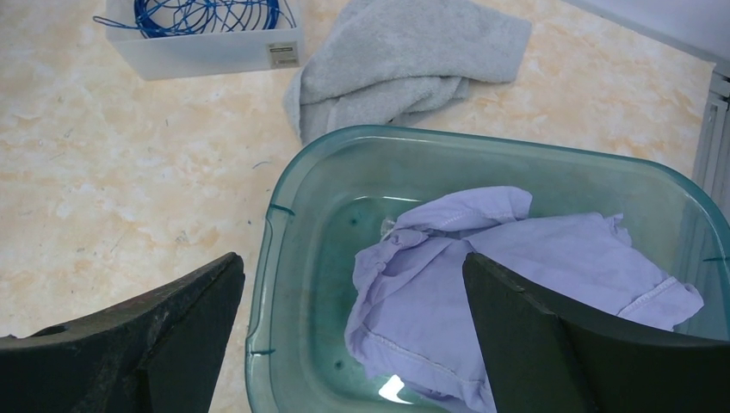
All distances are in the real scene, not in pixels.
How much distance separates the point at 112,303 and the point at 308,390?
187mm

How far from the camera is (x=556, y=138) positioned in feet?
1.306

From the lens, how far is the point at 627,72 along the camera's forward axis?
42.8cm

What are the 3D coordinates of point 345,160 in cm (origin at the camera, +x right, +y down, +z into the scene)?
(-1.6, -4.0, 30.6)

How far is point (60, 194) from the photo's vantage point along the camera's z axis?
34.0cm

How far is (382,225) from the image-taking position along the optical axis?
330 millimetres

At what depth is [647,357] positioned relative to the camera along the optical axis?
5.6 cm

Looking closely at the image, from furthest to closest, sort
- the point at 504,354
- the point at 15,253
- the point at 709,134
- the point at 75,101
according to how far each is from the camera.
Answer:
the point at 709,134 → the point at 75,101 → the point at 15,253 → the point at 504,354

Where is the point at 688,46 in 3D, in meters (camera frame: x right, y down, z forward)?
(0.399, -0.201, 0.454)

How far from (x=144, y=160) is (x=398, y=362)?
297 mm

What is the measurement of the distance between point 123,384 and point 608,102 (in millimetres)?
494

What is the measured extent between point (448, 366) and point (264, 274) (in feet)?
0.481

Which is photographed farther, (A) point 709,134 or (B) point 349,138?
(A) point 709,134

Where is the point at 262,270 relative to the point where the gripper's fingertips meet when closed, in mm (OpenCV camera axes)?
(-69, 23, 113)

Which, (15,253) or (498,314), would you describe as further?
(15,253)

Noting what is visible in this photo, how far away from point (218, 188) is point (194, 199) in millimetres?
23

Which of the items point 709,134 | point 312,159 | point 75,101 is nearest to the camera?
point 312,159

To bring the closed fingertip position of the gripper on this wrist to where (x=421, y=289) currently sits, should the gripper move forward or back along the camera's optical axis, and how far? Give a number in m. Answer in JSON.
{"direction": "forward", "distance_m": 0.127}

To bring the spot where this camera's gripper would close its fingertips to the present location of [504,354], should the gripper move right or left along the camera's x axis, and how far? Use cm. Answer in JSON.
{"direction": "right", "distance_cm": 4.5}

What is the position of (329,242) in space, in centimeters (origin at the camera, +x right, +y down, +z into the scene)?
(-3.4, 3.1, 34.9)

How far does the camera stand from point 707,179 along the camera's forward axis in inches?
16.19

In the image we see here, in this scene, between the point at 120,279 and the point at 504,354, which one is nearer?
the point at 504,354

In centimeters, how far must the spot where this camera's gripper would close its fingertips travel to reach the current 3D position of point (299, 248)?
16.3

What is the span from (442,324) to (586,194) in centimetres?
18.0

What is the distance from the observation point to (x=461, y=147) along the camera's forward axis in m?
0.295

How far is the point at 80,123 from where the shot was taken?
1.176 ft

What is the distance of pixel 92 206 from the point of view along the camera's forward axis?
0.340 m
